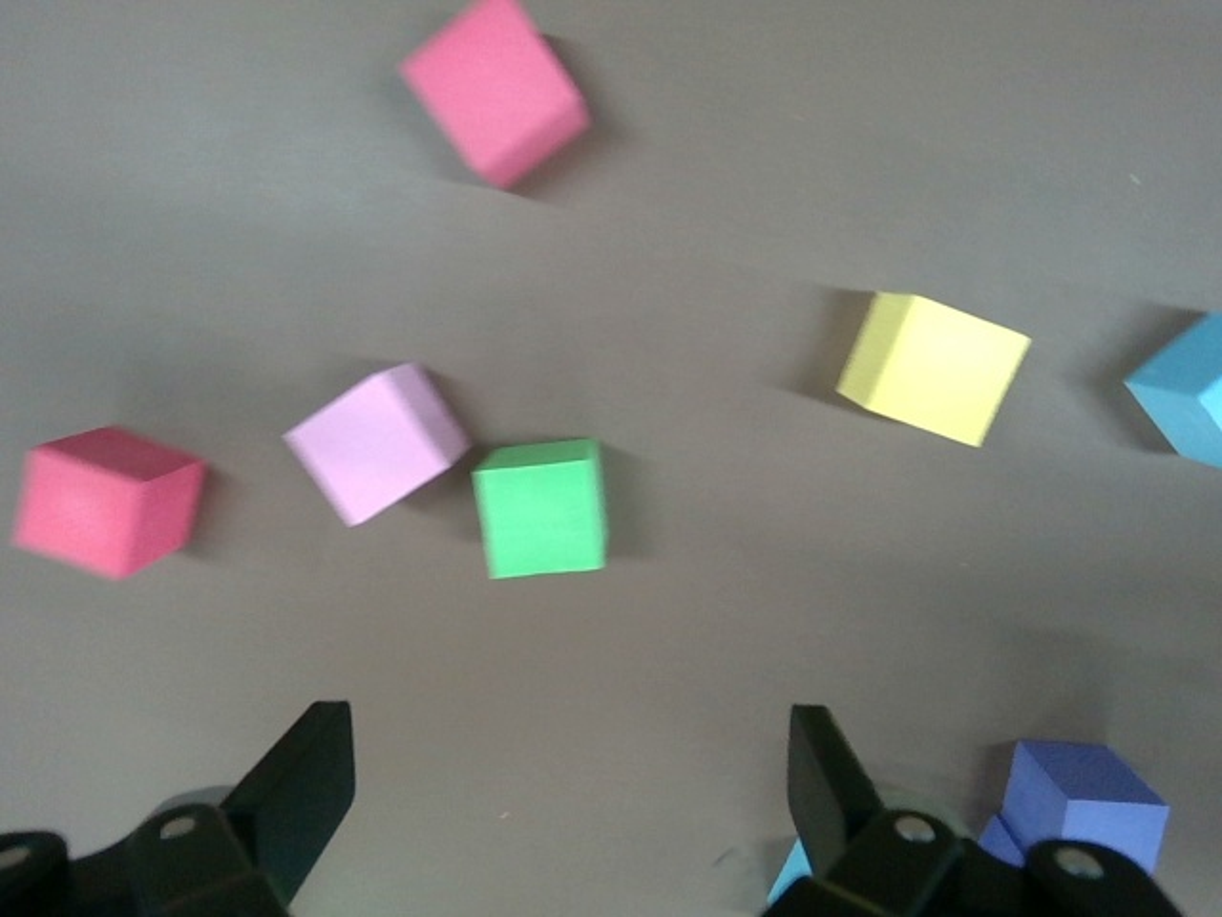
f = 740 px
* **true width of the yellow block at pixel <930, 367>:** 8.0cm
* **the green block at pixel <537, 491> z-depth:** 39.2cm
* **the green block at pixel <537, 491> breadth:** 6.6cm
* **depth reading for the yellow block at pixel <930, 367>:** 36.9cm
